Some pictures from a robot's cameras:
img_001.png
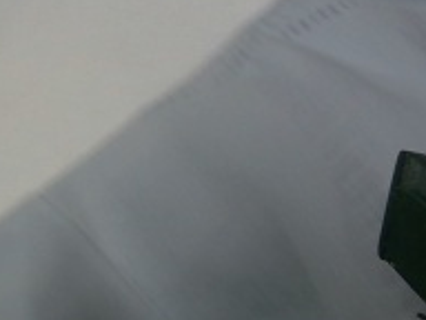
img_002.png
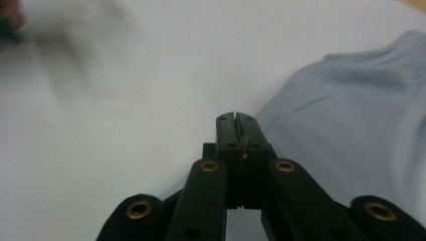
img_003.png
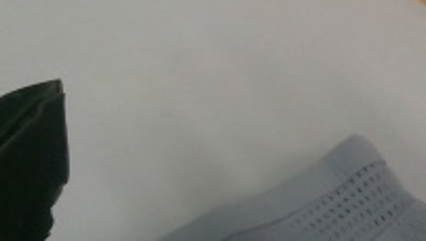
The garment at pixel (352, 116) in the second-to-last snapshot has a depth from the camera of 16.3 cm.
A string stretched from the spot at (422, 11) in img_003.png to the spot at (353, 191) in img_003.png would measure 11.9 cm.
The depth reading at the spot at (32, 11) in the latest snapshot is 26.3 cm.
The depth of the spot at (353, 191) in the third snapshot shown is 18.7 cm.
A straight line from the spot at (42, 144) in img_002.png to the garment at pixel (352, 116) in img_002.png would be 27.8 cm long.
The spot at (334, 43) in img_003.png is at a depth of 23.6 cm.
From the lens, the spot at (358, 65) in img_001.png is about 22.2 cm away.
